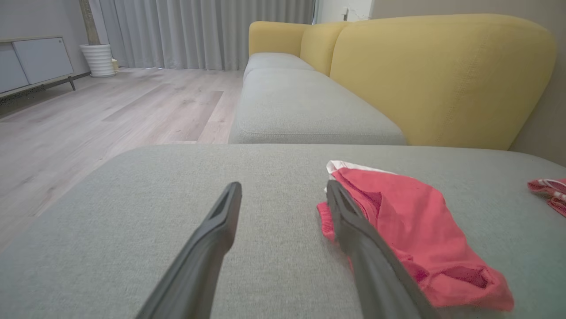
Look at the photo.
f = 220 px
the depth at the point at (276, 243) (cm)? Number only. 24.2
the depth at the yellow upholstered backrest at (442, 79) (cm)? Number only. 60.1
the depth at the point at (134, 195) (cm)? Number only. 30.6
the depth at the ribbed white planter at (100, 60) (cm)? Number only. 256.1
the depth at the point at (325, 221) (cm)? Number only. 24.8
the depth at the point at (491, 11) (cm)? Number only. 73.3
